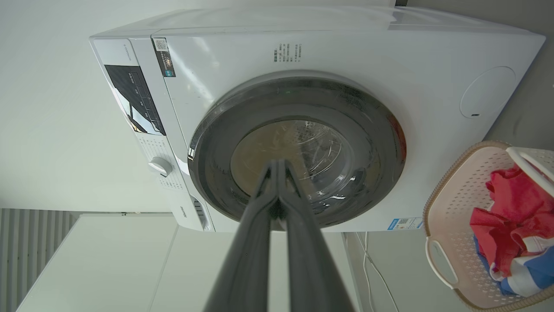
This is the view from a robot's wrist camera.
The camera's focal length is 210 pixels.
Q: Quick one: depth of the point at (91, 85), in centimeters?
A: About 99.3 cm from the camera.
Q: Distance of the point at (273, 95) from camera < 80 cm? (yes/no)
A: Yes
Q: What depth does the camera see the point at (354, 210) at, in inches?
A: About 23.2 in from the camera.
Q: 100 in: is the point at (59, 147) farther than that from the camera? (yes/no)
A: No
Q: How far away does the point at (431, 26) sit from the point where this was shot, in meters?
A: The depth is 0.362 m.
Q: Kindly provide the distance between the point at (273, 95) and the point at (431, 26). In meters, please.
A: That's roughly 0.306 m.
